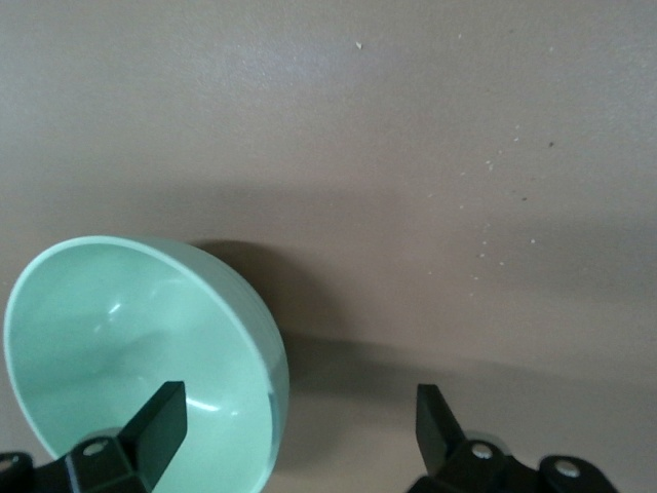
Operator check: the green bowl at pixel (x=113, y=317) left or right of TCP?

Left

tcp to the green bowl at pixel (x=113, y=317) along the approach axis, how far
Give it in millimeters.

50 mm

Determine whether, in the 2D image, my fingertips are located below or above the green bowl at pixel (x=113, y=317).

Below

